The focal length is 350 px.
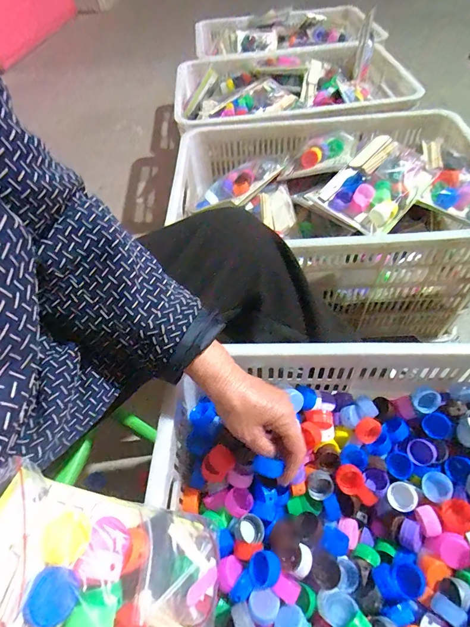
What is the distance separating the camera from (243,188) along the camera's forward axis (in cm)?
69.0

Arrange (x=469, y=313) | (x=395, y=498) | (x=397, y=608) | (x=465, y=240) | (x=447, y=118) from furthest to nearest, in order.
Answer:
(x=469, y=313), (x=447, y=118), (x=465, y=240), (x=395, y=498), (x=397, y=608)

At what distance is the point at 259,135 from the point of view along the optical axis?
2.649ft

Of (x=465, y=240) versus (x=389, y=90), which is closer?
(x=465, y=240)

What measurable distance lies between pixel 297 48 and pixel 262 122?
492mm

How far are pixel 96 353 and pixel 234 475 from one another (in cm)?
22.4

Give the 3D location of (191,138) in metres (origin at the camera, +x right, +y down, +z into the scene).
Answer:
(-0.098, -0.398, 0.793)

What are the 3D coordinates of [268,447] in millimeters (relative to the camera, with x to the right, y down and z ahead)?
(35, 141, 368)

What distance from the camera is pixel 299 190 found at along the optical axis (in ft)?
2.186

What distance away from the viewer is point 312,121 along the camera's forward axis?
77.8cm

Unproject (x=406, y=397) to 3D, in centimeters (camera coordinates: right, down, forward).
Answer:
(23.9, 11.8, 48.6)

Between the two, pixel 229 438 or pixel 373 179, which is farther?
pixel 373 179

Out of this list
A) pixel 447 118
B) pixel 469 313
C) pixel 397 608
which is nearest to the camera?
pixel 397 608

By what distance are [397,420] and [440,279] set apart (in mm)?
297

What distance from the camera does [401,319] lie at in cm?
71.9

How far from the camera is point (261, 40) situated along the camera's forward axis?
108.6 cm

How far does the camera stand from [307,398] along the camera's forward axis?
1.555 ft

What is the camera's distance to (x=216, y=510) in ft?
1.394

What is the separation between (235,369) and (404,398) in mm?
270

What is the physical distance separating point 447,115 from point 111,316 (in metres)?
0.807

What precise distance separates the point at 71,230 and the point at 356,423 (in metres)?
0.420

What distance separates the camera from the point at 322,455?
46.9 cm

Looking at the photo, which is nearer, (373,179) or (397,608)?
(397,608)
